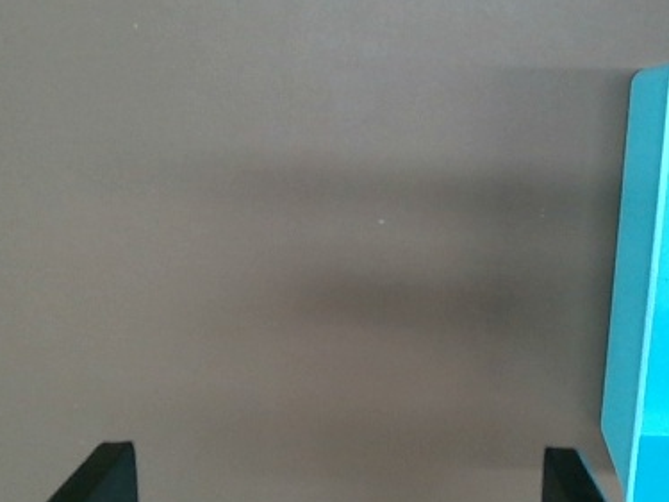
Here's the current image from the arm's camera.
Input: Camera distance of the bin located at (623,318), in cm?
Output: 49.9
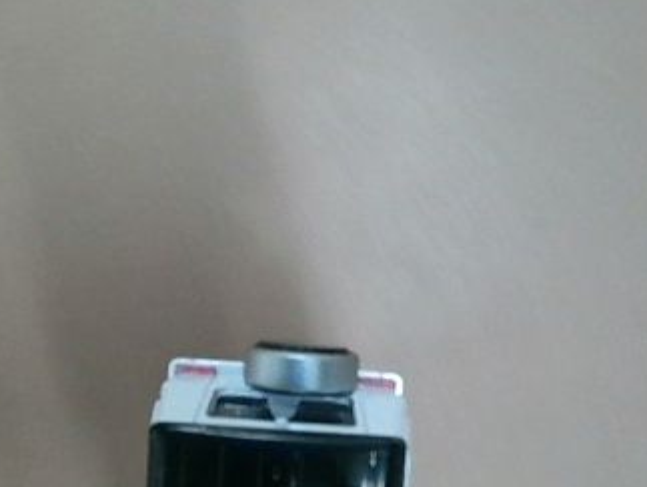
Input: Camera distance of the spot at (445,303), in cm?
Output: 25.6
